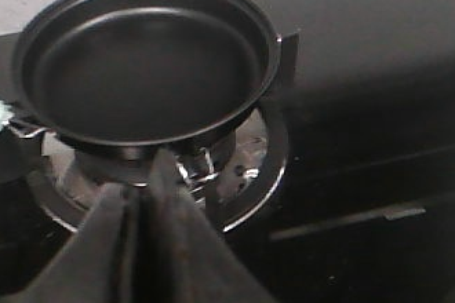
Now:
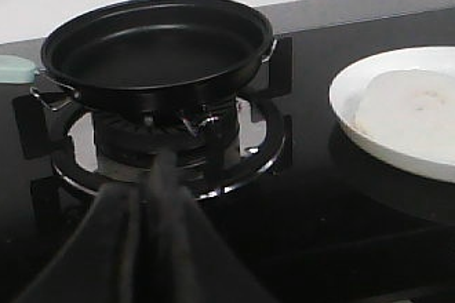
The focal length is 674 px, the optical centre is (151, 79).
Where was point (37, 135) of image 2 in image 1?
[11, 159]
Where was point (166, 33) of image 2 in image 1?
[152, 20]
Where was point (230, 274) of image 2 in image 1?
on the gripper
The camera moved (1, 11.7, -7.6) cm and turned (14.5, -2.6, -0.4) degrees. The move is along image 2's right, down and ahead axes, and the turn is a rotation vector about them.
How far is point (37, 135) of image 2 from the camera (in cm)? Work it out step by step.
In image 1: (11, 159)
Lens distortion: small
Without the rotation = (11, 159) rotated by (-14.5, 2.6, 0.4) degrees = (34, 339)
Disparity in y = 339 - 135 = 204 px
Pixels from centre = 339 - 79 = 260 px
Depth = (focal length * move down - pixels from centre * move ahead) / disparity = (674 * 11.7 - 260 * (-7.6)) / 204 = (7885.8 - (-1976)) / 204 = 9861.8 / 204 = 48.3 cm
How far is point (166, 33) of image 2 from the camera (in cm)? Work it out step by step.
In image 1: (152, 20)
Lens distortion: small
Without the rotation = (152, 20) rotated by (-14.5, 2.6, 0.4) degrees = (183, 192)
Disparity in y = 192 - 33 = 159 px
Pixels from centre = 192 - 79 = 113 px
Depth = (focal length * move down - pixels from centre * move ahead) / disparity = (674 * 11.7 - 113 * (-7.6)) / 159 = (7885.8 - (-858.8)) / 159 = 8744.6 / 159 = 55.0 cm
